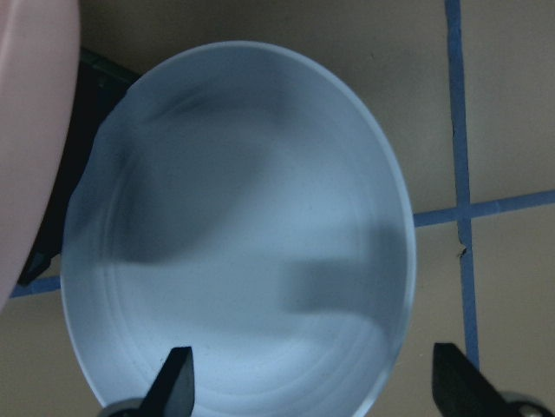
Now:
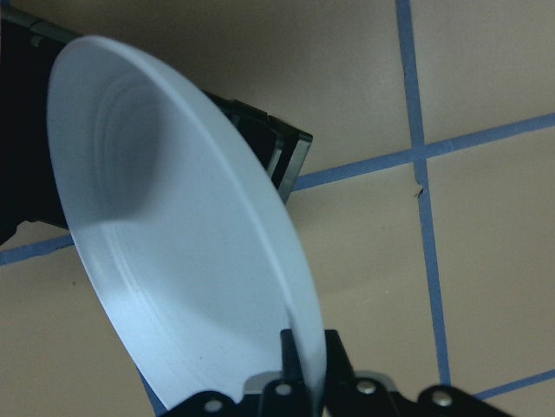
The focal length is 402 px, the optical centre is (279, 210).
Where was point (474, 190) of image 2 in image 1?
[519, 254]
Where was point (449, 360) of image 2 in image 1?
out of view
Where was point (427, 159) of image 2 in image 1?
[472, 219]
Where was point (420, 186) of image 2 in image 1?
[463, 246]
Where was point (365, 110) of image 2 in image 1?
[411, 165]
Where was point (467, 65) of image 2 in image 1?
[518, 127]
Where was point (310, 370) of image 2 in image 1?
moved
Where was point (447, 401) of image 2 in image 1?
on the gripper
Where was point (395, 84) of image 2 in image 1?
[444, 141]
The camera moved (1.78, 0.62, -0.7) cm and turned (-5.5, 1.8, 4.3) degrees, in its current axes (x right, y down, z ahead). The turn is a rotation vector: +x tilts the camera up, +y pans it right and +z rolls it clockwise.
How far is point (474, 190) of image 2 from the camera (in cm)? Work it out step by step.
Same point in image 1: (519, 254)
Lens distortion: small
With the camera's turn undone = (519, 254) rotated by (5.5, -1.8, -4.3) degrees = (502, 198)
Shift in x = 502 - 474 = 28 px
Pixels from centre = 502 - 279 = 223 px
Depth = (focal length · move right - pixels from centre · move ahead) / shift = (402 · 1.78 - 223 · (-0.7)) / 28 = (715.56 - (-156.1)) / 28 = 871.66 / 28 = 31.1 cm
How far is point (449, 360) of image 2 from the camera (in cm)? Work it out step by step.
Same point in image 1: out of view, so can't triangulate
Depth by eye ≈ 34.5 cm
